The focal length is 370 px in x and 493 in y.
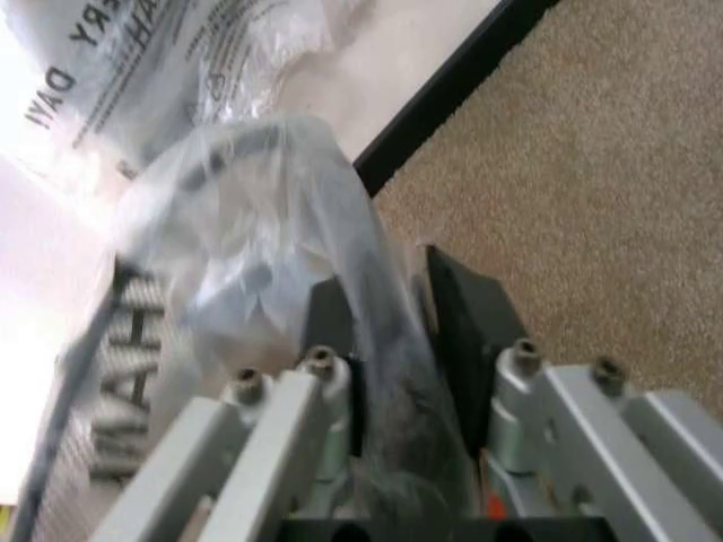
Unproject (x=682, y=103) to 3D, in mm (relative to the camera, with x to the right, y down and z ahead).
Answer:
(283, -112, 316)

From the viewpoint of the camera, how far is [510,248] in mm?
367

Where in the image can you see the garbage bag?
(260, 227)

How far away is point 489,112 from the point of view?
1.406ft

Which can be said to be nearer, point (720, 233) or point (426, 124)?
point (720, 233)

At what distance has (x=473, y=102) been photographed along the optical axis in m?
0.445

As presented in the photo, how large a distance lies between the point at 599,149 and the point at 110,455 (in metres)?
0.432

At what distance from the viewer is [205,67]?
0.317 m

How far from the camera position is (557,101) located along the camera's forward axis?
384 mm

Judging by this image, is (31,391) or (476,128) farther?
(31,391)

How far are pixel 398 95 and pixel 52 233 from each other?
41.0 cm

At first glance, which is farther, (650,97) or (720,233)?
(650,97)

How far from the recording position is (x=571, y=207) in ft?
1.130

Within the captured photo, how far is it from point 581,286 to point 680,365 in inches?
3.15

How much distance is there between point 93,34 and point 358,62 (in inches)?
9.42

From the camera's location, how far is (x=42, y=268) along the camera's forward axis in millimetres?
425

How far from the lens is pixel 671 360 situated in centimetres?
26.8

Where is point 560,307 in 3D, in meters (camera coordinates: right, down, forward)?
(0.180, 0.022, 0.324)
